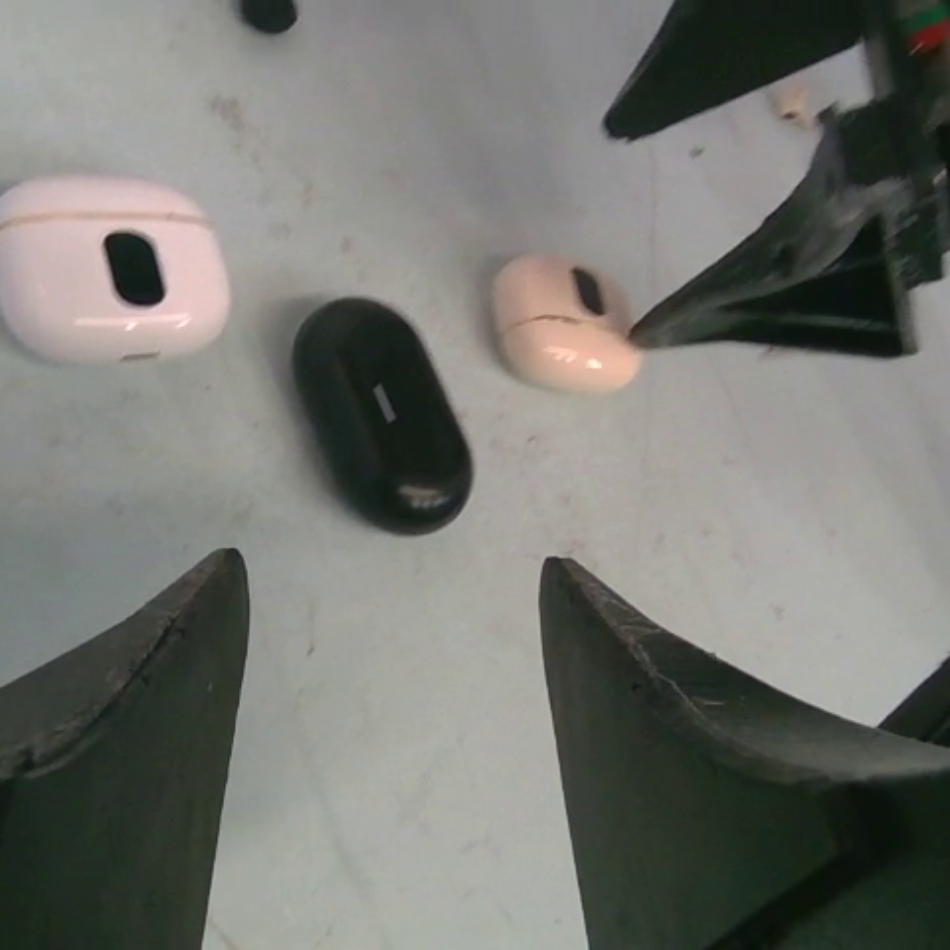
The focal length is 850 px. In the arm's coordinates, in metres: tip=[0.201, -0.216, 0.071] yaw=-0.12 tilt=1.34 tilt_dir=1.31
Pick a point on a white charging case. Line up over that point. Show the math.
White charging case: pixel (107, 266)
Spot straight below the gripper: (246, 649)
Gap right in the picture ≈ -0.049 m
Gap up in the picture ≈ 0.075 m
Picture right, in the arm's axes = (cos(yaw), sin(yaw)) = (cos(-0.12), sin(-0.12)) = (0.993, -0.120)
Picture up, in the arm's axes = (-sin(yaw), cos(yaw)) = (0.120, 0.993)
Move = gap right × picture right + gap up × picture up = -0.049 × (0.993, -0.120) + 0.075 × (0.120, 0.993) = (-0.040, 0.080) m
Goal = tip + move = (0.201, -0.216) + (-0.040, 0.080) = (0.161, -0.136) m
Length of the move = √((-0.040)² + 0.080²) = 0.089 m
Lined up to begin with (within 0.02 m)? 0.089 ≥ 0.02, so no
